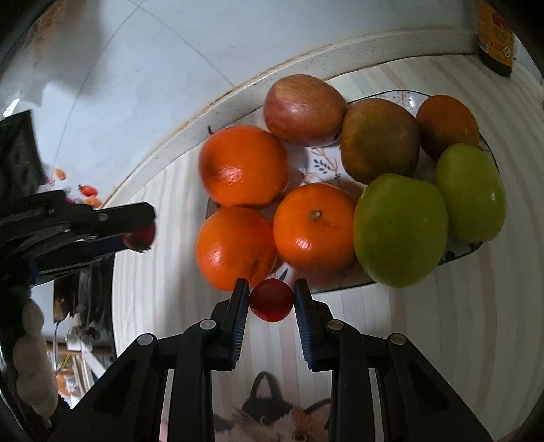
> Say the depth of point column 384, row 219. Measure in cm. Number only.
9.0
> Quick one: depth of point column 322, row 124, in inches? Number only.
5.3
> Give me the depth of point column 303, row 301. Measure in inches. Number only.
3.8
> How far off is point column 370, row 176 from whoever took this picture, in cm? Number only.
12.5
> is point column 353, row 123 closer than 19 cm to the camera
yes
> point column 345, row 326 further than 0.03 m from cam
yes
